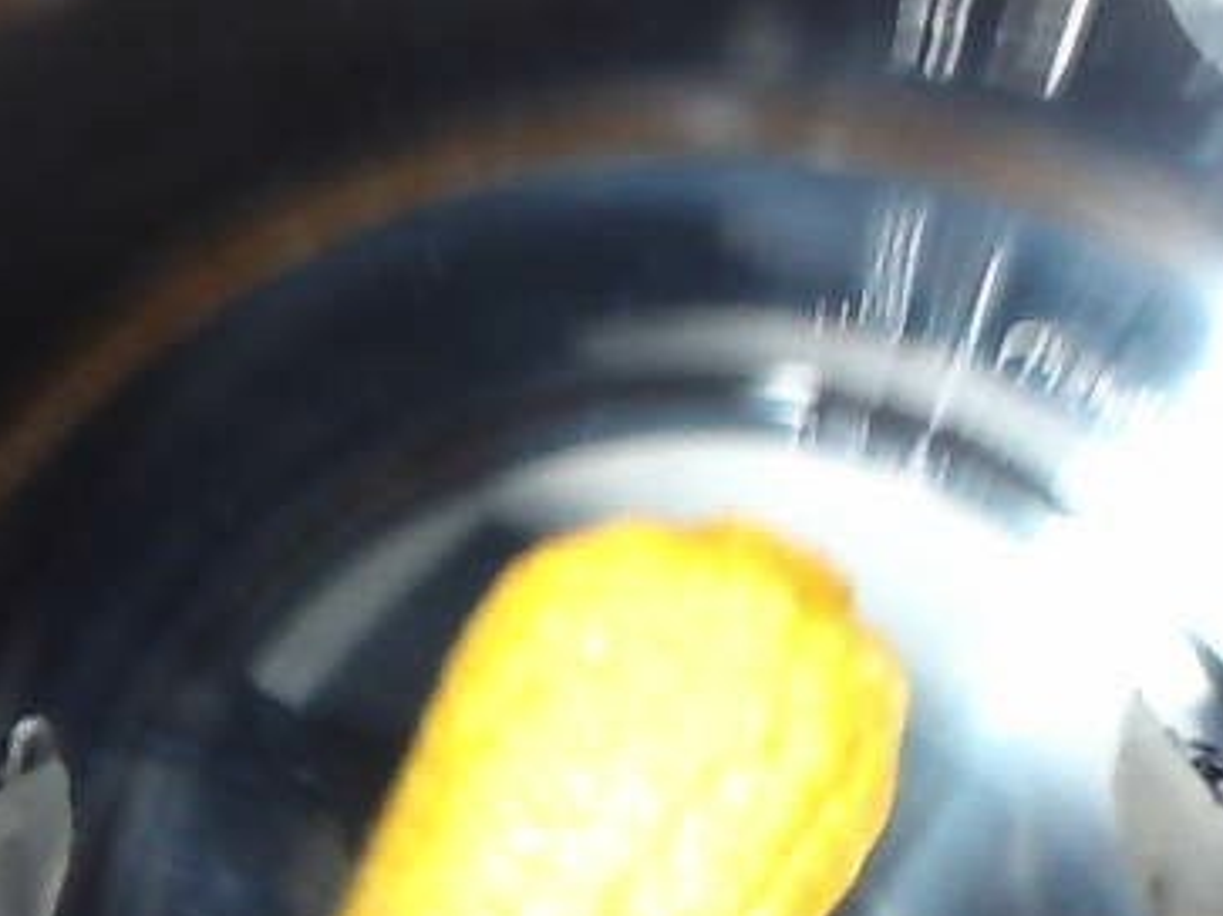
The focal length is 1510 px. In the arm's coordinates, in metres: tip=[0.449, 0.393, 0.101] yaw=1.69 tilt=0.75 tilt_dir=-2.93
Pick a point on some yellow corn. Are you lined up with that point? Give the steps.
Yellow corn: at (608, 850)
Spot straight below the gripper: (601, 766)
Error right in the image ~ 0.001 m
Error up in the image ~ -0.009 m
Image right, in the arm's axes = (cos(yaw), sin(yaw)) = (cos(1.69), sin(1.69)) = (-0.119, 0.993)
Image up, in the arm's axes = (-sin(yaw), cos(yaw)) = (-0.993, -0.119)
Move = error right * image right + error up * image up = 0.001 * (-0.119, 0.993) + (-0.009) * (-0.993, -0.119) = (0.009, 0.002) m
Goal = tip + move = (0.449, 0.393) + (0.009, 0.002) = (0.458, 0.395) m
Length of the move = sqrt(0.009**2 + 0.002**2) = 0.009 m
Lined up (within 0.02 m)? 0.009 < 0.02, so yes
